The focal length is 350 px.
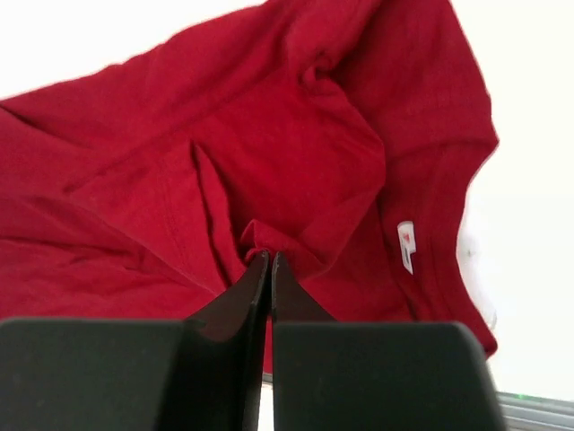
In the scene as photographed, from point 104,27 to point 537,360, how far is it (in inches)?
14.21

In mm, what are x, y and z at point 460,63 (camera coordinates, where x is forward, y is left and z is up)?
(177, -88, 80)

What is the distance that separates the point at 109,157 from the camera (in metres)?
0.243

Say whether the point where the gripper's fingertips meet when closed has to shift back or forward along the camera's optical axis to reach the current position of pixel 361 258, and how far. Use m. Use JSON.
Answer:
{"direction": "forward", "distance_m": 0.078}

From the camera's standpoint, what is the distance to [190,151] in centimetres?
22.4

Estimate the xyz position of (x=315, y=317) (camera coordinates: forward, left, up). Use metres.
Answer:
(0.083, -0.007, -0.023)

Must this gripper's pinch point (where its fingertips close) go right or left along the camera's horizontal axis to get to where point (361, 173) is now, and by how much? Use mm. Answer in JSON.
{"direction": "right", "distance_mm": 49}

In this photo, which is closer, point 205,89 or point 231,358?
point 231,358

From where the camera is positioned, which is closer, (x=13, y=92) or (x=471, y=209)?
(x=471, y=209)

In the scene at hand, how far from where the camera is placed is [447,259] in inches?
8.53

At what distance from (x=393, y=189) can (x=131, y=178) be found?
17.3 centimetres

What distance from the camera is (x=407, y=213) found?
0.697 ft

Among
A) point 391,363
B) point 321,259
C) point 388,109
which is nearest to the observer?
point 391,363

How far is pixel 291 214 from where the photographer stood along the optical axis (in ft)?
0.700

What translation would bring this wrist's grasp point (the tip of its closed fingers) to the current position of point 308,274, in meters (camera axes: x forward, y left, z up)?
(0.015, -0.016, -0.008)

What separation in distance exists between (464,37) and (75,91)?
9.68 inches

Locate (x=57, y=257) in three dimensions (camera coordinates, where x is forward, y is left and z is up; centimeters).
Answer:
(29.4, 19.4, -3.1)

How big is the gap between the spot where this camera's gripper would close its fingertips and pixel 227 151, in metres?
0.099

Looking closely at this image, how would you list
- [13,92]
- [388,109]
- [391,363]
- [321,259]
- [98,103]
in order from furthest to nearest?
[13,92], [98,103], [388,109], [321,259], [391,363]

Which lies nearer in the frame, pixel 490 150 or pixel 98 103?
pixel 490 150

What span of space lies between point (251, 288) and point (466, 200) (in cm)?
15.6

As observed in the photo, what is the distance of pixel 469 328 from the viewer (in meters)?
0.224

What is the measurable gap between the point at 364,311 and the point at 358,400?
0.699ft

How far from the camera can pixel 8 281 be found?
12.39 inches

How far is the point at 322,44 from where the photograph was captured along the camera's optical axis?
0.577 ft

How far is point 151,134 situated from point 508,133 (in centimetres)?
21.2

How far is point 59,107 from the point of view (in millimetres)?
250
